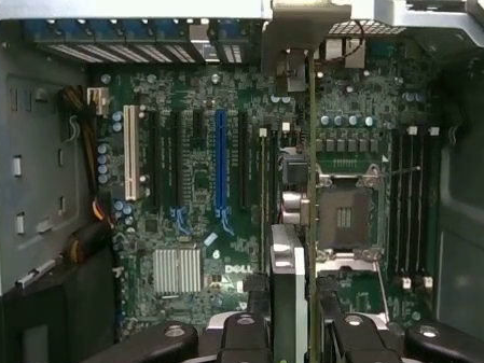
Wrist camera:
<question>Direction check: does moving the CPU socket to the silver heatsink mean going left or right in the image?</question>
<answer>left</answer>
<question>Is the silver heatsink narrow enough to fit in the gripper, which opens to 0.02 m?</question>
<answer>No</answer>
